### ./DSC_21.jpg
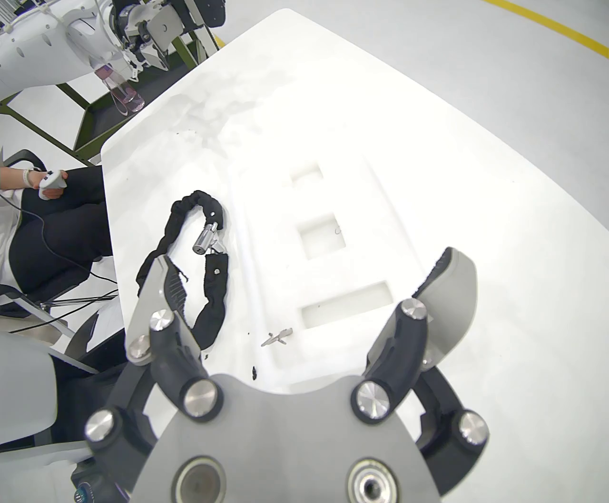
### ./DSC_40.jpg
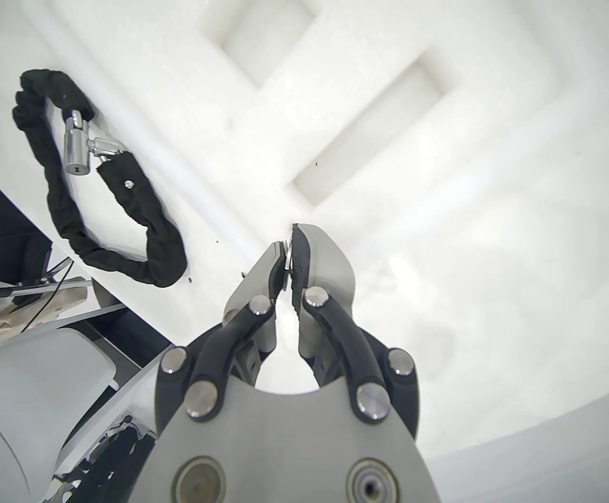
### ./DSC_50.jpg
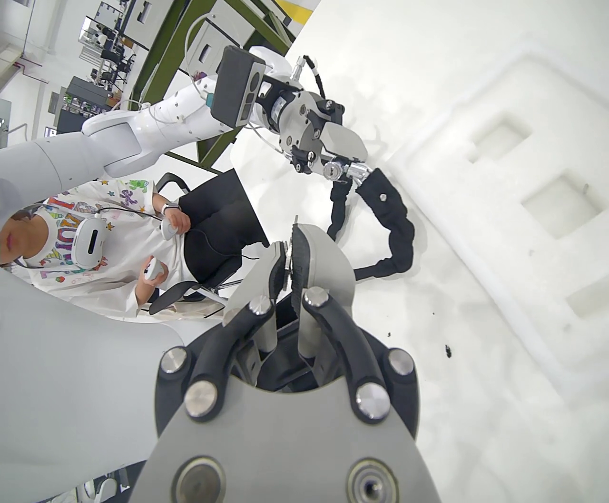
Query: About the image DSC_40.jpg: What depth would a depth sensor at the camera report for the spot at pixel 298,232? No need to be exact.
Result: 11 cm.
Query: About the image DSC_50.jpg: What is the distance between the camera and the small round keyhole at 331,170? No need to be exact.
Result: 23 cm.
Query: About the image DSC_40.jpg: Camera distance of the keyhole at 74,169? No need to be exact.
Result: 18 cm.
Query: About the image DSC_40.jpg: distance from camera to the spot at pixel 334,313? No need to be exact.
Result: 8 cm.
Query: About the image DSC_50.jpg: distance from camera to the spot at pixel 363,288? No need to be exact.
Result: 35 cm.
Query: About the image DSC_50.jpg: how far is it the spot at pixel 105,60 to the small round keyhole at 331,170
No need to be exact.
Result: 602 cm.
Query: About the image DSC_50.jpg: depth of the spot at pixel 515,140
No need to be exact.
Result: 22 cm.
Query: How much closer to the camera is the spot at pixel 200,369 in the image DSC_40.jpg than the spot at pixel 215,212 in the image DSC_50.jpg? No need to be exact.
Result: 76 cm.
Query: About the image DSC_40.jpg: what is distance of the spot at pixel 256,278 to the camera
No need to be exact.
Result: 10 cm.
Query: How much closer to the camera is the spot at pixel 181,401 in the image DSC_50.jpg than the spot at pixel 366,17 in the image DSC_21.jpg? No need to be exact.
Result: 126 cm.
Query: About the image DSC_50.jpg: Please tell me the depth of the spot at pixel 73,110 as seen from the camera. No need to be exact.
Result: 396 cm.
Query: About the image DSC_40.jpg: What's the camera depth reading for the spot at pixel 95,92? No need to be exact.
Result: 19 cm.
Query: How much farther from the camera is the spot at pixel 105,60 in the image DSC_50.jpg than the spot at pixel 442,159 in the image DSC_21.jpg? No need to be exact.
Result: 356 cm.
